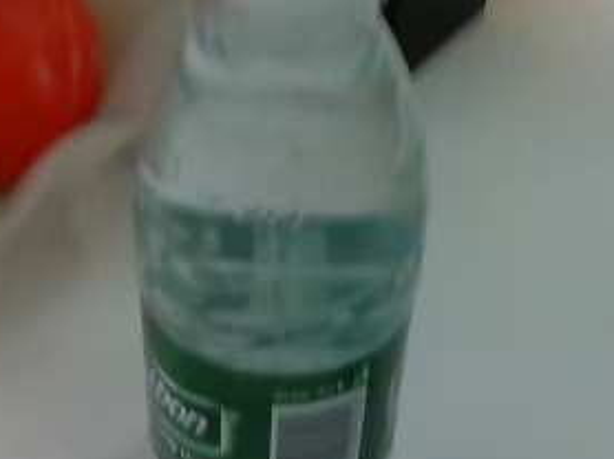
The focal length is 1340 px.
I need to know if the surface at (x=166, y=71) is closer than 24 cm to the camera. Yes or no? No.
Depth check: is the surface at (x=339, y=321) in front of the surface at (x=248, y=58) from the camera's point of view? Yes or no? No.
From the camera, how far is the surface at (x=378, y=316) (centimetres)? 26.9
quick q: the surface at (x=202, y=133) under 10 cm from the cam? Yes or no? No.
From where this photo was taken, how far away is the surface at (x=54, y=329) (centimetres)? 37.6
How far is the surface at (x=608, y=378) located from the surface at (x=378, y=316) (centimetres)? 12.5
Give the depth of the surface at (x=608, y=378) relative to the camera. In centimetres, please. 37.0
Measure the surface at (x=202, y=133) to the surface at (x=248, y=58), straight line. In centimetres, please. 1.8
